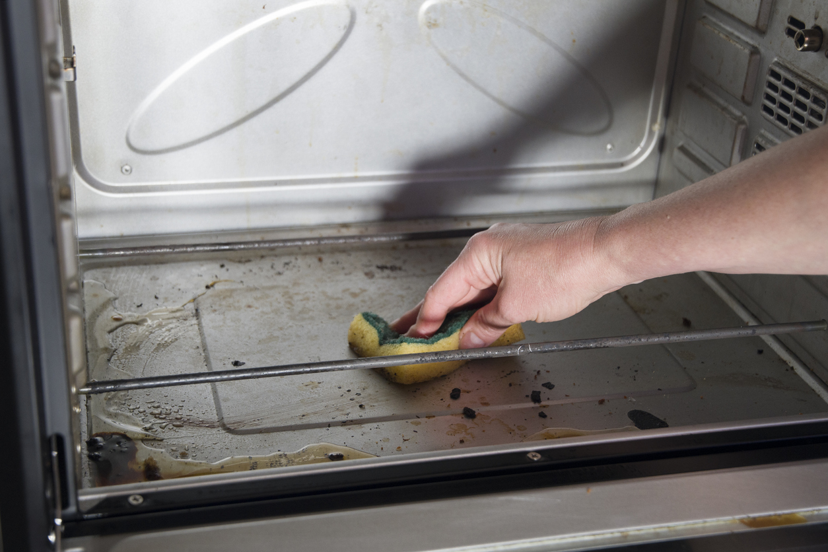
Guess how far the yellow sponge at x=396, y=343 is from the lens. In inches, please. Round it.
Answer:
24in
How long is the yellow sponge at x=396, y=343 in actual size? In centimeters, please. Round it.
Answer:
10cm
